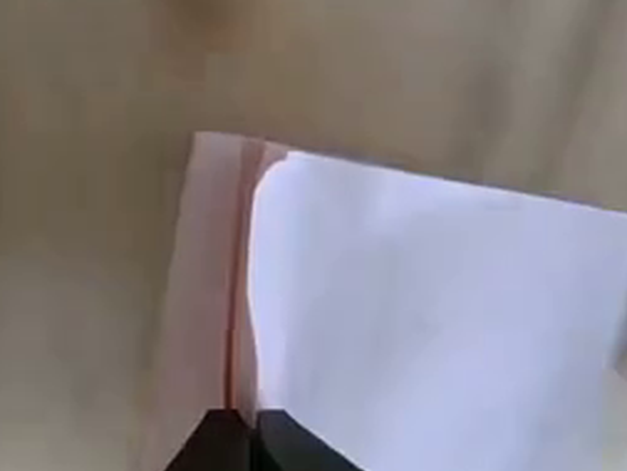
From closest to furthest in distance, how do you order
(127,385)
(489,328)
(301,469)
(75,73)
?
(301,469) → (75,73) → (127,385) → (489,328)

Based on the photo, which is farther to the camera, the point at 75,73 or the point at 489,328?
the point at 489,328

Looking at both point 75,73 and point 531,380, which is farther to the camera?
point 531,380

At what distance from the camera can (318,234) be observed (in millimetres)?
142

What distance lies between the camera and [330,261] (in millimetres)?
144

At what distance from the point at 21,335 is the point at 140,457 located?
35mm

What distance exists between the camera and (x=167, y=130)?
0.128 m

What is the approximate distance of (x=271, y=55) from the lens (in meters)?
0.129

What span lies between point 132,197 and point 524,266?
0.076 meters

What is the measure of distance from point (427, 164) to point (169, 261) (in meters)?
0.048

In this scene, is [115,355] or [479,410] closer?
[115,355]

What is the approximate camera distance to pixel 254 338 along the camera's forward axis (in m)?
0.141

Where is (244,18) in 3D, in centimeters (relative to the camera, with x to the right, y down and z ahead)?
(-1.1, -3.3, 12.6)

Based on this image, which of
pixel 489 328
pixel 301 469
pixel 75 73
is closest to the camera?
pixel 301 469

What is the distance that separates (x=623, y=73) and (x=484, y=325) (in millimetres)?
51

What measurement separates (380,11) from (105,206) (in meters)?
0.053

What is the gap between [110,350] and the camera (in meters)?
0.138

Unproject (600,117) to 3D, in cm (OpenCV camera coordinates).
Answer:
(5.0, -2.0, 15.4)

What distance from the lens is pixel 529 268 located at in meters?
0.161

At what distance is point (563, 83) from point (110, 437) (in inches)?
4.01

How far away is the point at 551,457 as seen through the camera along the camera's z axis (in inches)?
7.17

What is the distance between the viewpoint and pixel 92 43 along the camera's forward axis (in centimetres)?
11.9

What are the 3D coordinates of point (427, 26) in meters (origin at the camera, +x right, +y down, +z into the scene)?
(0.017, -0.033, 0.137)
